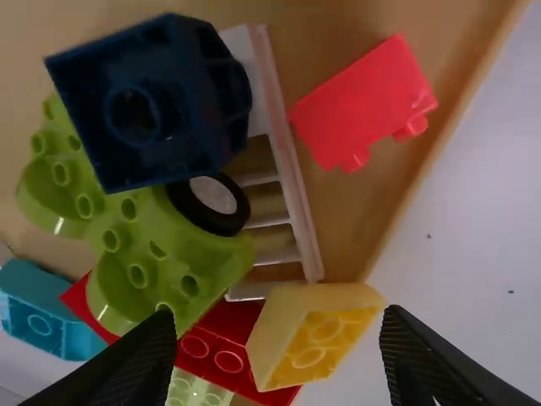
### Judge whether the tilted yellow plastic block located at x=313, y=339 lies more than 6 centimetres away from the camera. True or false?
true

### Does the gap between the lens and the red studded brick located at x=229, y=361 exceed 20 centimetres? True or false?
false

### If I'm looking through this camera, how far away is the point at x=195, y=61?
7.0 centimetres

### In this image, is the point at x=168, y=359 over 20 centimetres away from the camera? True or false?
false

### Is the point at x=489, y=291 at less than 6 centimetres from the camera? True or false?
false

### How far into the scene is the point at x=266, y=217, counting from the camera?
12.2 centimetres

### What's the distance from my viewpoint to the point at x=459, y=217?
12.0 centimetres

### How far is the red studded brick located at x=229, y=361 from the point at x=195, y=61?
12.1 centimetres

